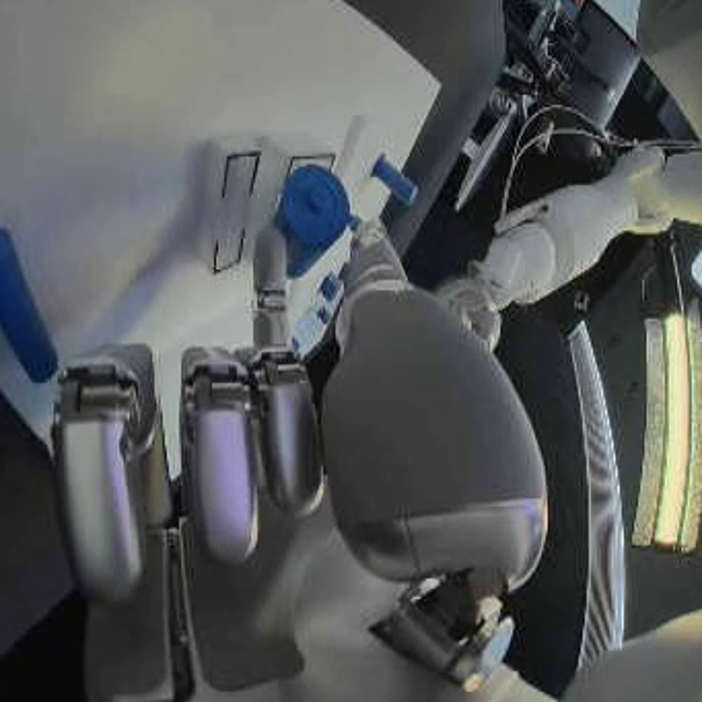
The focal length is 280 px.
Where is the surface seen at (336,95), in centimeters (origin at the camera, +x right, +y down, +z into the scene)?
(-0.6, -12.1, 13.6)

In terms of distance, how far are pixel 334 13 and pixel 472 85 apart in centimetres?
38.2

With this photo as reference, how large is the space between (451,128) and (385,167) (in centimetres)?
27.6

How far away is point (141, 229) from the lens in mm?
89

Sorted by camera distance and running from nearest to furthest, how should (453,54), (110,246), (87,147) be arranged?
(87,147), (110,246), (453,54)

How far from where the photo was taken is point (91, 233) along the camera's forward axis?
0.07 m

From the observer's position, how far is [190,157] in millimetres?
90

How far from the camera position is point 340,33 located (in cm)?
10.7

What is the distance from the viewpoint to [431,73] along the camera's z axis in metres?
0.21

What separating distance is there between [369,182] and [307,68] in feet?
0.47

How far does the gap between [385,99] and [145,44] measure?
181 mm

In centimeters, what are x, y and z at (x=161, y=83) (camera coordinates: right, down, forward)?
(-6.3, -7.2, 6.1)

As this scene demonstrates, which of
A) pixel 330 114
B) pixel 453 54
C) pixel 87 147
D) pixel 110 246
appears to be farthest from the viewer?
pixel 453 54

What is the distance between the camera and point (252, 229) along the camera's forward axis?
0.13 metres

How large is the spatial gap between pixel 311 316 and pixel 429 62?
0.27 meters

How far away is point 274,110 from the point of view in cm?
11.0

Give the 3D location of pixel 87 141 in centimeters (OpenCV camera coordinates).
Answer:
(-8.2, -5.2, 5.1)

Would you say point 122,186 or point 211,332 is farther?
point 211,332

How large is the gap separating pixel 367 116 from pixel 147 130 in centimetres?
15.6

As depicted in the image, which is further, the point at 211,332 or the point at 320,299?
the point at 320,299

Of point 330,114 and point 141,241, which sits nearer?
point 141,241

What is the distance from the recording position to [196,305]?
0.494 feet

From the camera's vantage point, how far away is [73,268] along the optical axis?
6.9 centimetres
